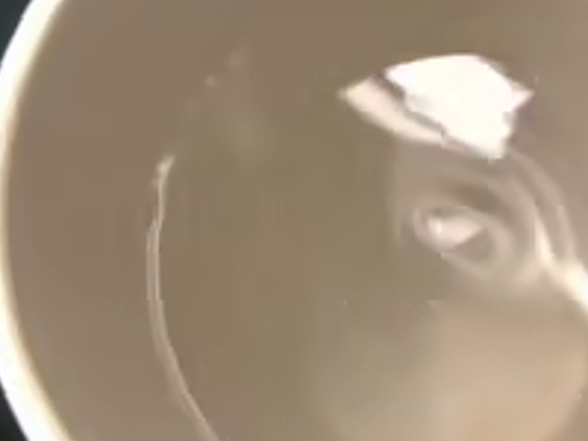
- Tell me how far it is between the cream-white cup seen at <448, 216> and pixel <80, 110>. In cm, please. Use a full sentence.
- Between the cream-white cup seen at <448, 216> and pixel <80, 110>, the distance is 4.9 cm.
- What's the z-distance of pixel <80, 110> from the camera (cm)? Use a full sentence.
- Pixel <80, 110> appears at a camera distance of 9.2 cm.
- Between pixel <539, 386> and pixel <80, 16>, what's closest to the camera? Use a full sentence.
- Comparing how far pixel <539, 386> and pixel <80, 16> are from the camera, the nearer is pixel <80, 16>.
- Looking at this photo, would you say pixel <130, 57> is nearer to the camera than pixel <316, 301>?
- yes
- Is the cream-white cup seen at <448, 216> less than 6 cm out from the lens?
- no
- How far from the camera would you say pixel <460, 413> is (cm)? Use a full sentence.
- In this image, the depth of pixel <460, 413> is roughly 11.6 cm.
